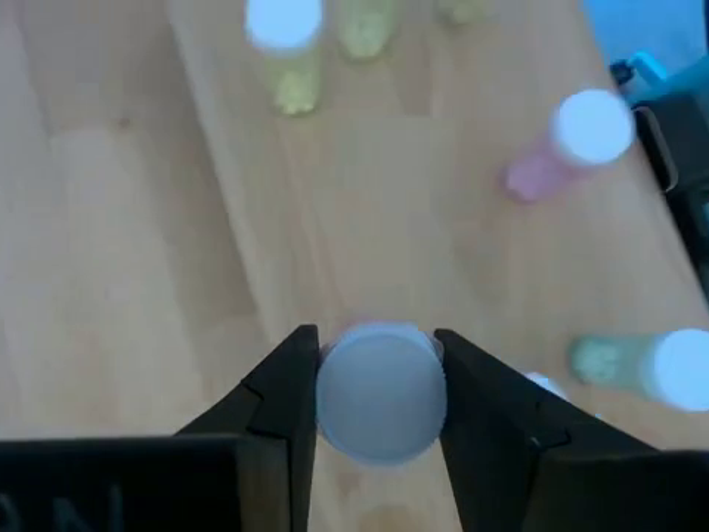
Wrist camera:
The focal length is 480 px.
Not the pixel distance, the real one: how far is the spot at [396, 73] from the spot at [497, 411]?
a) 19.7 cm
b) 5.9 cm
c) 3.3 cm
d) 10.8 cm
a
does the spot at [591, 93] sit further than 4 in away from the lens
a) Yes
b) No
a
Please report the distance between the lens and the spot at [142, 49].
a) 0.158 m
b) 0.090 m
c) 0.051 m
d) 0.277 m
d
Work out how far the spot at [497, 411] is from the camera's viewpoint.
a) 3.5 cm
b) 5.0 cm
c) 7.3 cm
c
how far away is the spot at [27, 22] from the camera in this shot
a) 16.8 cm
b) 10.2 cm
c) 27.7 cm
c
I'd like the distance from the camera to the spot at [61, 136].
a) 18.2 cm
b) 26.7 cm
b
